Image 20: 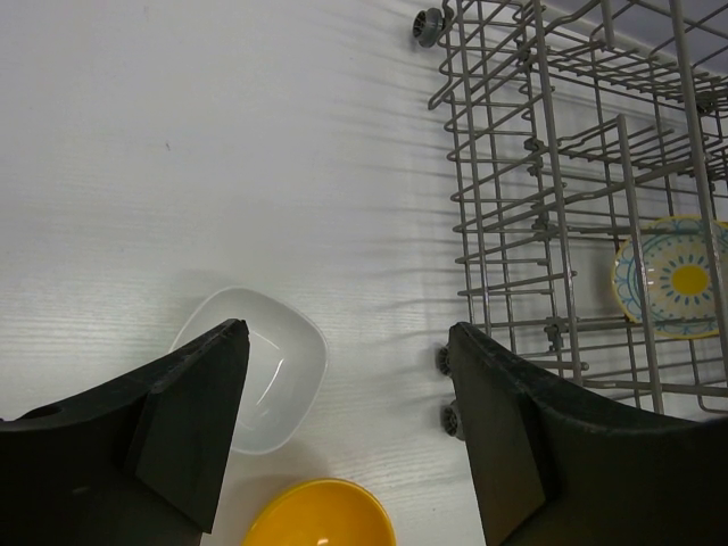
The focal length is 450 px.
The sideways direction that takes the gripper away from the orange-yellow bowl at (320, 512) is right.
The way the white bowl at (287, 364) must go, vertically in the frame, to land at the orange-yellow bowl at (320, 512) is down.
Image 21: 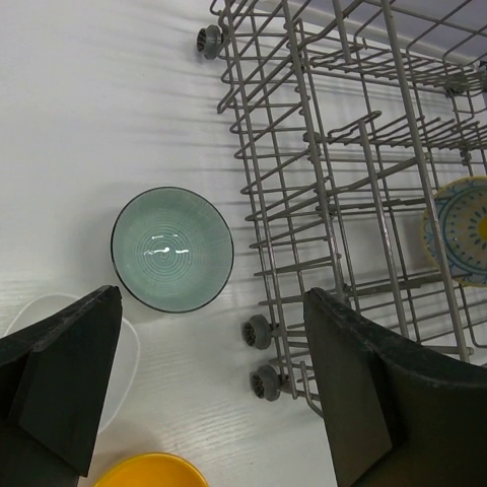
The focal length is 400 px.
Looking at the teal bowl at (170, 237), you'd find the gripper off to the right in this shot.
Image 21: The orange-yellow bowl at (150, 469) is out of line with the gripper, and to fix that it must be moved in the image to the right.
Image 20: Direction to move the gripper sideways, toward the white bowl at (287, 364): left.
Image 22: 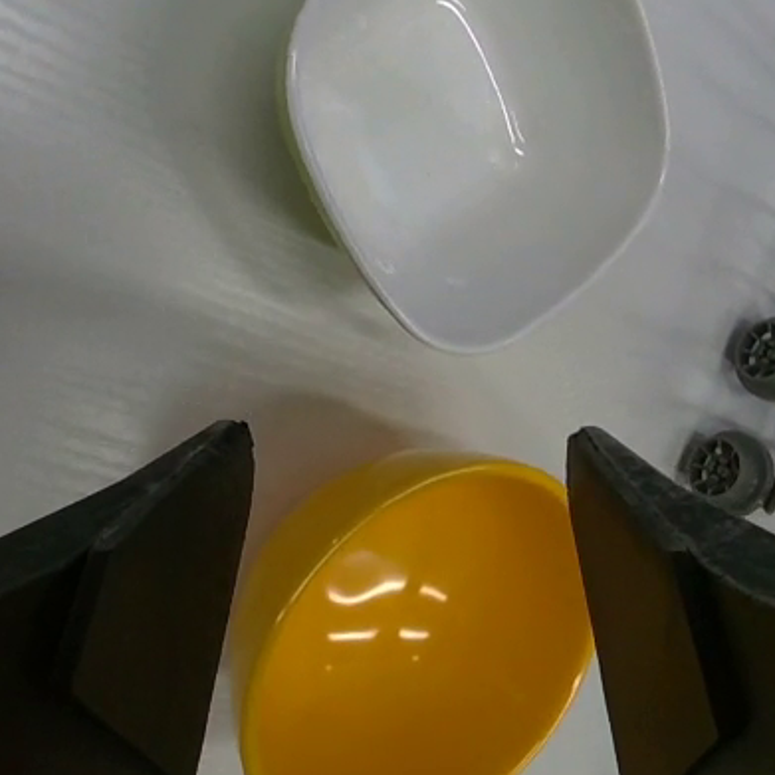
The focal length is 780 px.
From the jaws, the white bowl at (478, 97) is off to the right as seen in the photo.
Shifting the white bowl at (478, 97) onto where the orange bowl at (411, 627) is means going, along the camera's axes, 2.0 centimetres to the left, 16.1 centimetres down and 2.3 centimetres forward.
